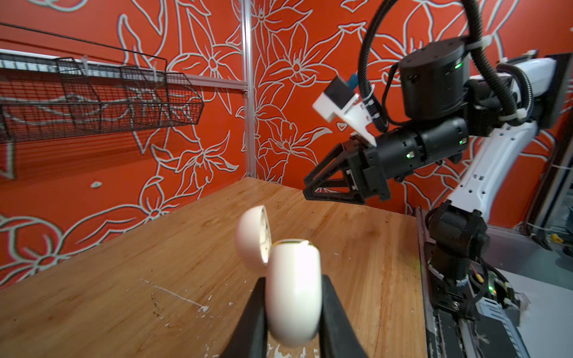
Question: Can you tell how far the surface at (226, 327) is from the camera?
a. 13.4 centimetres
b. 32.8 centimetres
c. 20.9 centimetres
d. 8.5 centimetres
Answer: b. 32.8 centimetres

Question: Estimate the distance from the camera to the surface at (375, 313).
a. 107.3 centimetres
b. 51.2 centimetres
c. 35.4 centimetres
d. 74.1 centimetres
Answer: c. 35.4 centimetres

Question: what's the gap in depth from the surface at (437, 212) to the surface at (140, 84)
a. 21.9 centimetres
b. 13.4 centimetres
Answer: b. 13.4 centimetres

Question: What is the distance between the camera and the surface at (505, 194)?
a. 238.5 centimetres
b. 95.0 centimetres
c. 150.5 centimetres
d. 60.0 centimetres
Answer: d. 60.0 centimetres

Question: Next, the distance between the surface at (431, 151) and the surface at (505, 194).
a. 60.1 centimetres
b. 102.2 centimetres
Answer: a. 60.1 centimetres

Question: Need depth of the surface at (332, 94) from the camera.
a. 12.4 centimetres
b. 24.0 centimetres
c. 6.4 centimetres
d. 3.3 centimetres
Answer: b. 24.0 centimetres

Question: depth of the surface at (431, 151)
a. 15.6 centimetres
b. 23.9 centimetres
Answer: b. 23.9 centimetres

